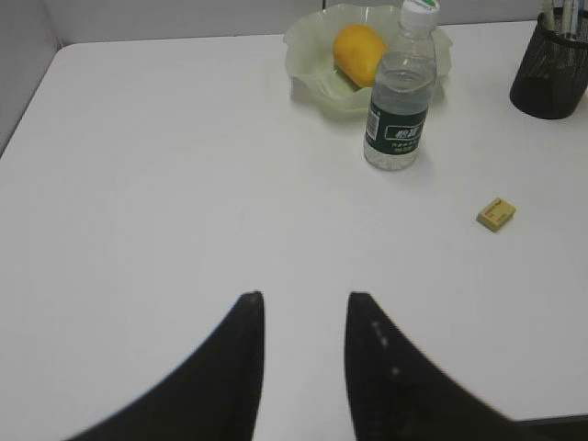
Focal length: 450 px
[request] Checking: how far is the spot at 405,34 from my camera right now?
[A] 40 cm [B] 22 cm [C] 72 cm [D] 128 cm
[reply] [A]
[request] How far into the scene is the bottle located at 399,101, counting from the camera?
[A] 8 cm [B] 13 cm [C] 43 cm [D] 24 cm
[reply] [C]
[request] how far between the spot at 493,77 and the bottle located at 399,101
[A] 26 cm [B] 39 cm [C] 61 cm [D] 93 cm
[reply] [A]
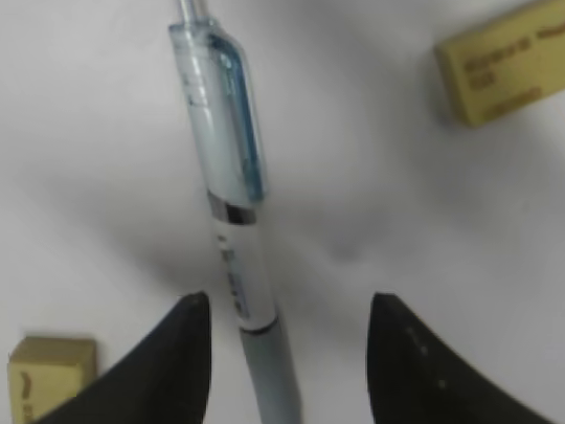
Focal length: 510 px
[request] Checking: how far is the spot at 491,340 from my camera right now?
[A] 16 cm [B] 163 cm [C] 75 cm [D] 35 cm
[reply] [A]
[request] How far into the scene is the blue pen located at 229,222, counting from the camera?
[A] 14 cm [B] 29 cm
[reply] [A]
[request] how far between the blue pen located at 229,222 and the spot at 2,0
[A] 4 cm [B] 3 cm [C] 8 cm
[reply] [C]
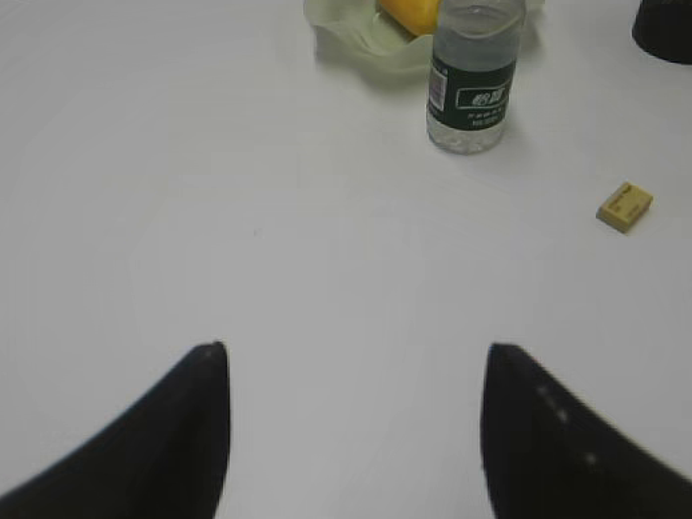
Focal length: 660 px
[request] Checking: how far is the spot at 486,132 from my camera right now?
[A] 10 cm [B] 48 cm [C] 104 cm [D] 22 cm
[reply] [B]
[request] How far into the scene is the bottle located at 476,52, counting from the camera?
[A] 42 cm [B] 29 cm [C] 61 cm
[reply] [A]
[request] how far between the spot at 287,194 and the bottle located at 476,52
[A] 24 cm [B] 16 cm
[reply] [B]
